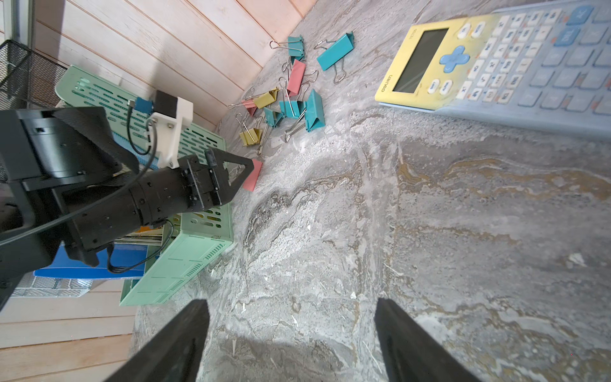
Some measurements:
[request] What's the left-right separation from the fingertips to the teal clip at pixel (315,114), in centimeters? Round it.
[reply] right: 3
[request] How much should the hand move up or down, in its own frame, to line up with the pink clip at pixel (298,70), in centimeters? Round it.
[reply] up: 9
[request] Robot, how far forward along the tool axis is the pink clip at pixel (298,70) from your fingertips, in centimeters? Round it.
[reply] 34
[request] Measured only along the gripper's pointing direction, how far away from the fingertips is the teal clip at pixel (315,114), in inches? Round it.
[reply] 10
